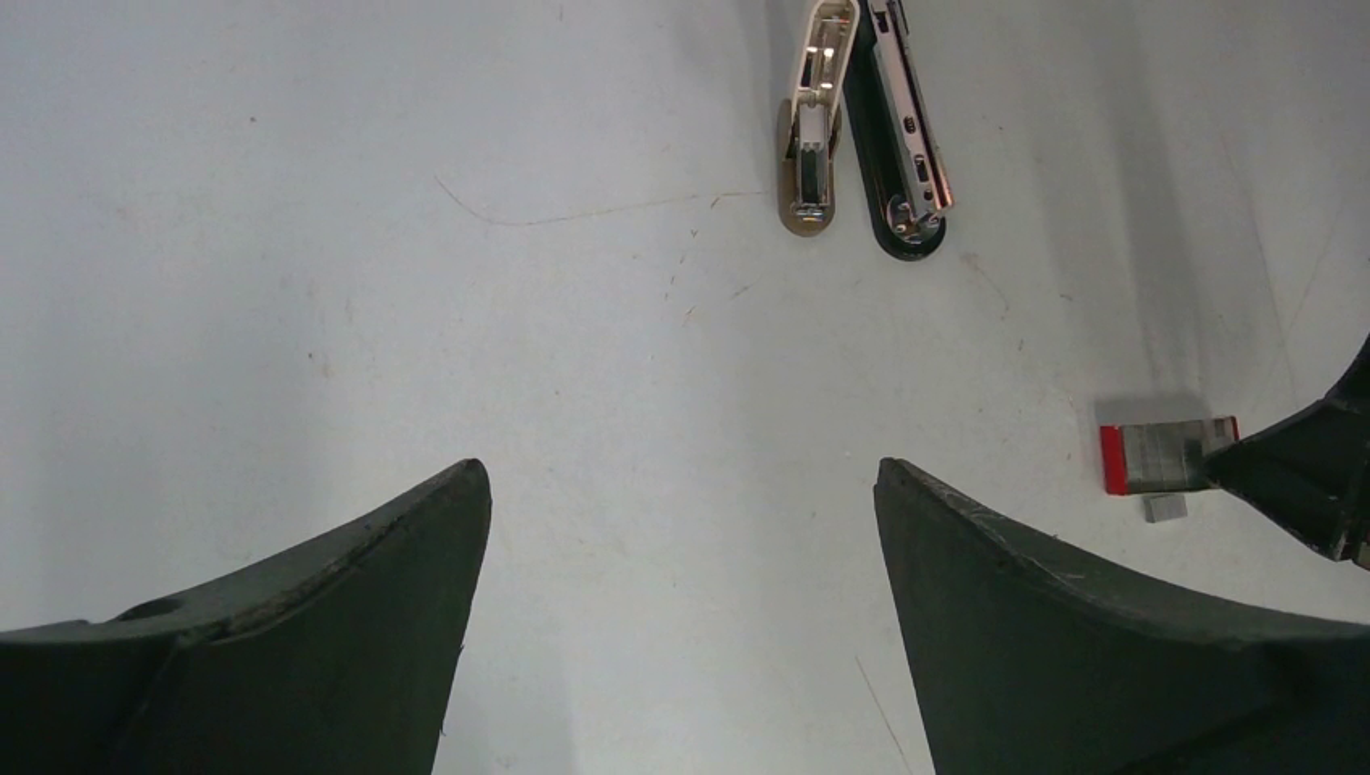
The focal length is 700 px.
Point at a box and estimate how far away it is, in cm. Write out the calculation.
Pixel: (1165, 454)
Endpoints: (1167, 422), (1172, 493)
Apparent span = √((1172 − 1167)² + (493 − 422)²) = 71 px
True span ≈ 3.6 cm
Distance from the camera = focal length × true span ÷ apparent span = 700 × 3.6 ÷ 71 = 35.5 cm
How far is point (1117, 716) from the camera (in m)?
0.065
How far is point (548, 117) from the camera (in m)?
0.351
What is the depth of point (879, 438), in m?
0.350
